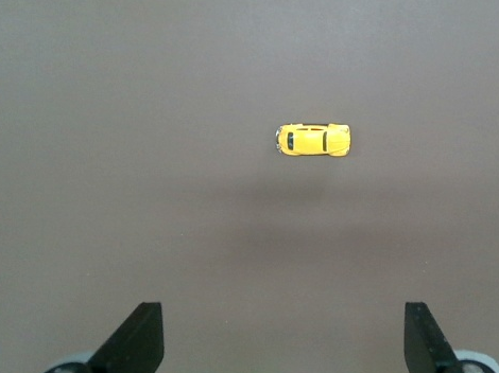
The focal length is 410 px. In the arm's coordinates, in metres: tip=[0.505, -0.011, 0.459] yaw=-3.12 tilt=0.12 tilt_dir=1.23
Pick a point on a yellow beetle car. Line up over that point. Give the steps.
Yellow beetle car: at (297, 139)
Where the gripper would land: (317, 136)
Error right in the picture: about -0.028 m
Error up in the picture: about -0.003 m
Picture right, in the arm's axes = (cos(yaw), sin(yaw)) = (cos(-3.12), sin(-3.12)) = (-1.000, -0.022)
Picture up, in the arm's axes = (-sin(yaw), cos(yaw)) = (0.022, -1.000)
Move = error right * picture right + error up * picture up = -0.028 * (-1.000, -0.022) + (-0.003) * (0.022, -1.000) = (0.028, 0.004) m
Goal = tip + move = (0.505, -0.011) + (0.028, 0.004) = (0.533, -0.007) m
Distance to move = sqrt(0.028^2 + 0.004^2) = 0.028 m
Lined up before moving (within 0.02 m)? 0.028 >= 0.02, so no
